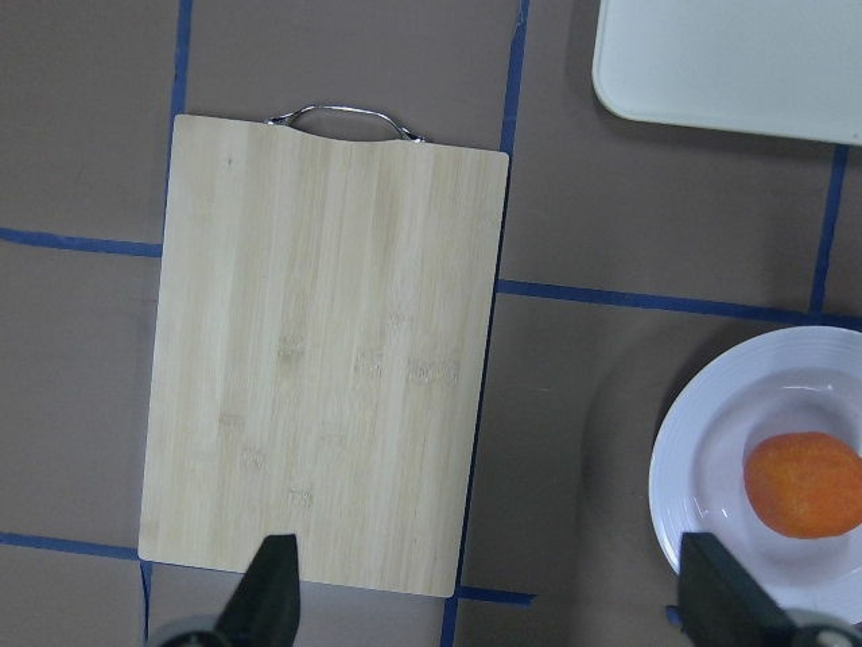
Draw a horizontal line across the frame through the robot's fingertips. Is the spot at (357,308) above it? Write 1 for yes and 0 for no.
1.

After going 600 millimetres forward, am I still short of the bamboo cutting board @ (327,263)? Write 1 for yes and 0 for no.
0

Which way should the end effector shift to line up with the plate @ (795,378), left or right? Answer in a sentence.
For the plate @ (795,378), it's right.

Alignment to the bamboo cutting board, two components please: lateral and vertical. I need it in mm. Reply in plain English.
92 millimetres to the left and 69 millimetres up, then it's aligned.

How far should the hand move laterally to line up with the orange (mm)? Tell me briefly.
Roughly 226 millimetres to the right for the orange.

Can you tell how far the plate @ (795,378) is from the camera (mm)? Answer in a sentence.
The camera is 446 millimetres from the plate @ (795,378).

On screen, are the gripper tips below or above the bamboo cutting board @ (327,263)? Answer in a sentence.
In the image, the gripper tips are below the bamboo cutting board @ (327,263).

